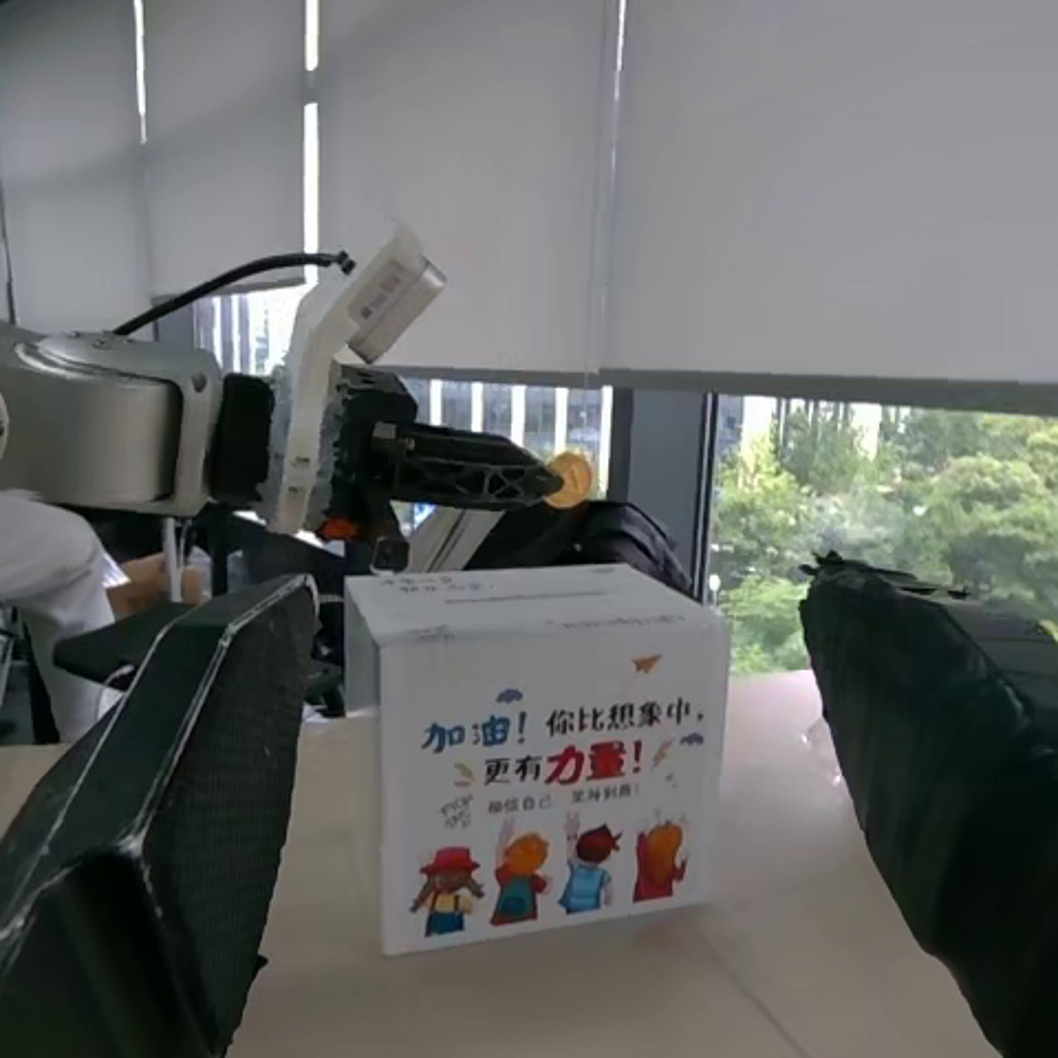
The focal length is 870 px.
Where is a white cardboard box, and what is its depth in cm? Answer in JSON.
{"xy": [549, 699], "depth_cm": 38.3}
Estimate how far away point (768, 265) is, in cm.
86.0
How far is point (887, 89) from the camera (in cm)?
74.5
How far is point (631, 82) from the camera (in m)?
0.986
